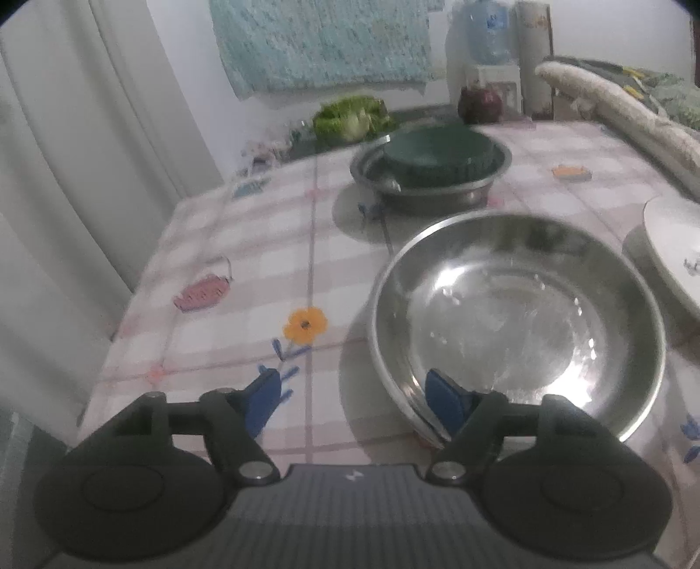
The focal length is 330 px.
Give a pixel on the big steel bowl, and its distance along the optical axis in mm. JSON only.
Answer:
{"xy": [516, 324], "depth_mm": 204}

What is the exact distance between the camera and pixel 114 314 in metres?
1.11

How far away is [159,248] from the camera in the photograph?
423 millimetres

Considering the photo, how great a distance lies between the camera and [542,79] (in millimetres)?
607

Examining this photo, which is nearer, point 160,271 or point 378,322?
point 378,322

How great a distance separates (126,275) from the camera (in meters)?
1.17

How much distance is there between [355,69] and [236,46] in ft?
2.50

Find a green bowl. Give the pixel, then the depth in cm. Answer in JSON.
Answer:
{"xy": [442, 153], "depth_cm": 32.5}

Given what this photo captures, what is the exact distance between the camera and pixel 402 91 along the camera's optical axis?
68.19 inches

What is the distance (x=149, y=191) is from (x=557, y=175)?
1640 mm

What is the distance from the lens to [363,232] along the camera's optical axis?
320 mm

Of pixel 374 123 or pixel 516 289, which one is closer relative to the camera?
pixel 516 289

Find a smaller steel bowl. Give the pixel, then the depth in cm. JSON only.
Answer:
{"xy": [433, 193], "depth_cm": 26.5}

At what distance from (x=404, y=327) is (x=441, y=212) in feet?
0.47

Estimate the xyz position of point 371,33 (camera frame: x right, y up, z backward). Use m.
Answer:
(0.112, 1.556, -1.451)

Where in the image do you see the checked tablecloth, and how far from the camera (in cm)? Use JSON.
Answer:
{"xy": [245, 245], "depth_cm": 35.6}

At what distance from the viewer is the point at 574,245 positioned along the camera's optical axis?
0.667 ft

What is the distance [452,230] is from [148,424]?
22.2 cm

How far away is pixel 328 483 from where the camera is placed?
5.6 cm

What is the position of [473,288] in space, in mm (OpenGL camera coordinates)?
(87, 7, -225)

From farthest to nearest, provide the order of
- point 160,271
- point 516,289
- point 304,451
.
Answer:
point 160,271 → point 516,289 → point 304,451
